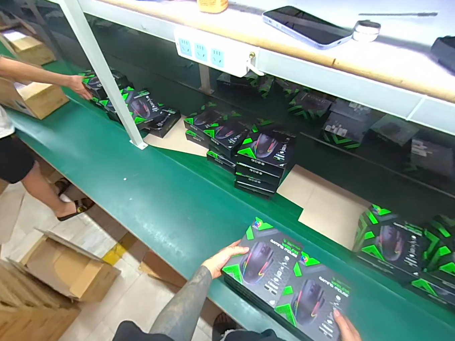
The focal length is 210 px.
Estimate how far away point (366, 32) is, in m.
0.344
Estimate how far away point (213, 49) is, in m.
0.413
